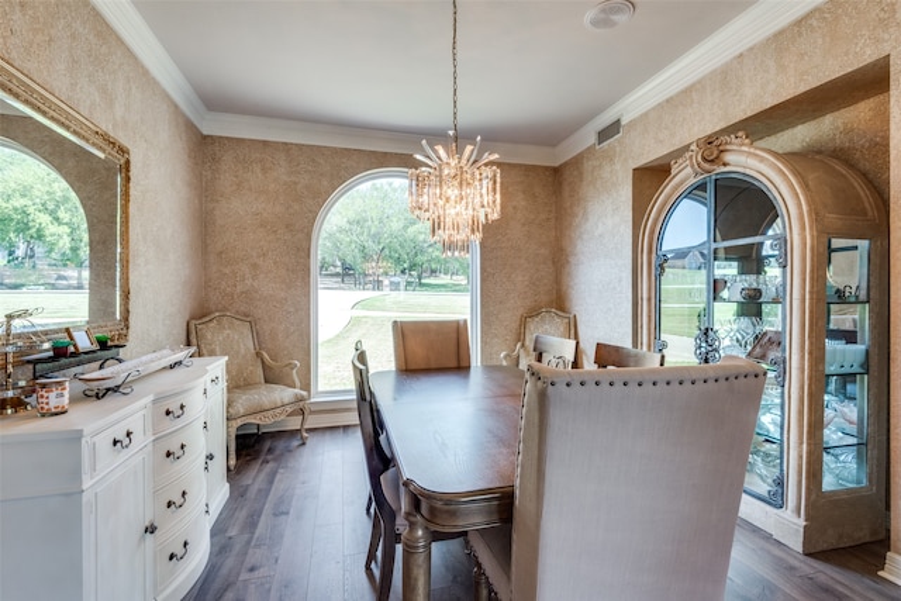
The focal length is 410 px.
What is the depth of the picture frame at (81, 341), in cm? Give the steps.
Edge pixels: (65, 329), (98, 348)
Physical size ≈ 16.7 cm
Size in pixels = √((98 - 65)² + (348 - 329)²) = 38 px
Depth = focal length × physical size / size in pixels = 410 × 16.7 / 38 = 180.2 cm
